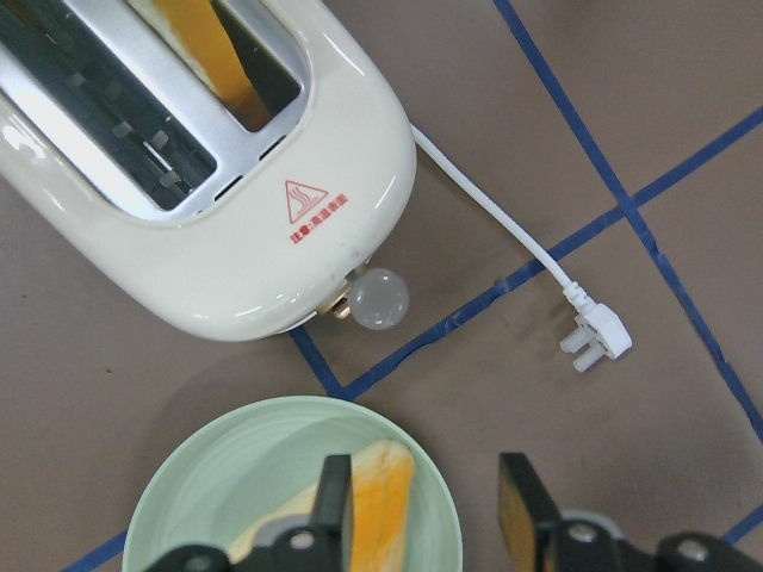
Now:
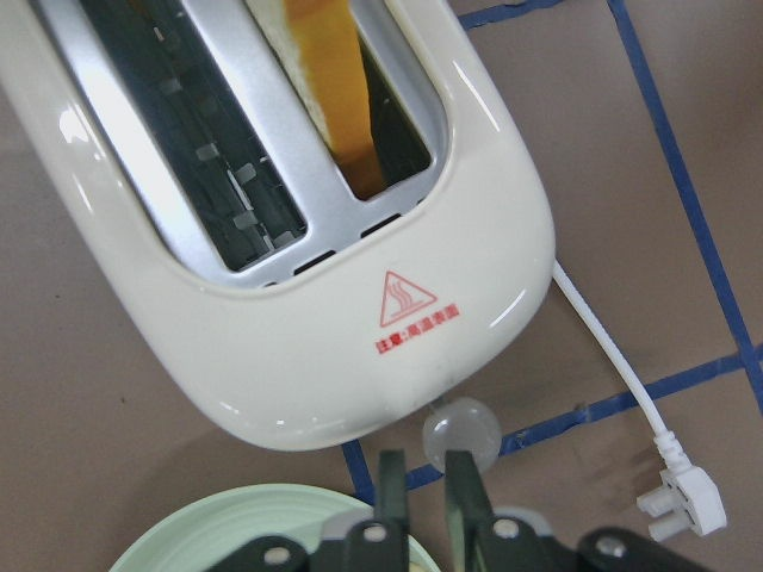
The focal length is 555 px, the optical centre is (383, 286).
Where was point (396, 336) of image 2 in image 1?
[304, 228]
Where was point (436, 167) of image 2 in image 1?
[305, 92]
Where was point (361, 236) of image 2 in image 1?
[260, 159]
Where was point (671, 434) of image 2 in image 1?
[575, 283]
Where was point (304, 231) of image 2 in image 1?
[215, 168]
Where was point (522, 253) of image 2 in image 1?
[387, 144]
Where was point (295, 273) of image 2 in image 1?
[215, 199]
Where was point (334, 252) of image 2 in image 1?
[242, 176]
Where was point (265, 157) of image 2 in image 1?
[169, 117]
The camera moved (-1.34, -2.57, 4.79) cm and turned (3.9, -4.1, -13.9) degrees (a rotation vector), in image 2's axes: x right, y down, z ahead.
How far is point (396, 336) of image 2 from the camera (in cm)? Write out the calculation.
Match in image 1: (304, 228)
Lens distortion: small
With the camera's turn undone = (304, 228) rotated by (-3.9, 4.1, 13.9) degrees = (356, 254)
Shift in y = 254 - 336 = -82 px
Pixels from centre = 254 - 286 = -32 px
Depth = (focal length × move down - pixels from centre × move ahead) / shift = (555 × (-2.57) - (-32) × 4.79) / (-82) = (-1426.35 - (-153.28)) / (-82) = -1273.07 / (-82) = 15.5 cm
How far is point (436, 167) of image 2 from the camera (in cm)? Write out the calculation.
Match in image 1: (305, 92)
Lens distortion: small
With the camera's turn undone = (305, 92) rotated by (-3.9, 4.1, 13.9) degrees = (389, 126)
Shift in x = 389 - 436 = -47 px
Pixels from centre = 389 - 383 = 6 px
Depth = (focal length × move right - pixels from centre × move ahead) / shift = (555 × (-1.34) - 6 × 4.79) / (-47) = (-743.7 - 28.74) / (-47) = -772.44 / (-47) = 16.4 cm
